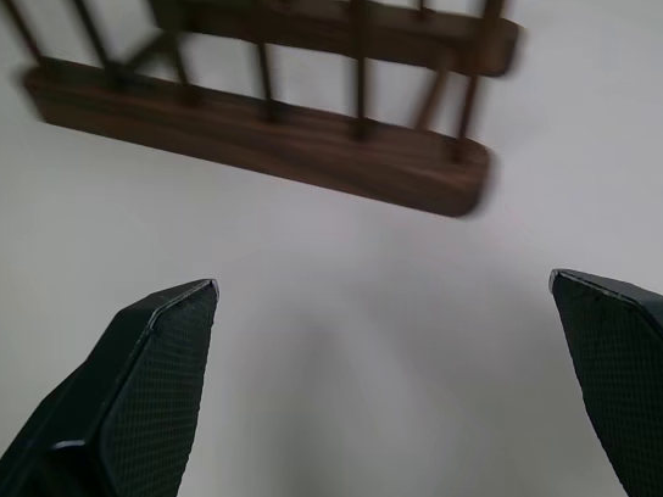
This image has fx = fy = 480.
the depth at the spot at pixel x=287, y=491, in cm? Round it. 12 cm
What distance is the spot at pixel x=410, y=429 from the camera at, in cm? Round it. 13 cm
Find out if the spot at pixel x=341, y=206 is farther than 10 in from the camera no
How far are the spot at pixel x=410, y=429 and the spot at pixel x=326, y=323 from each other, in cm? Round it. 4 cm
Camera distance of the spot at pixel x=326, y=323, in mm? 155 mm
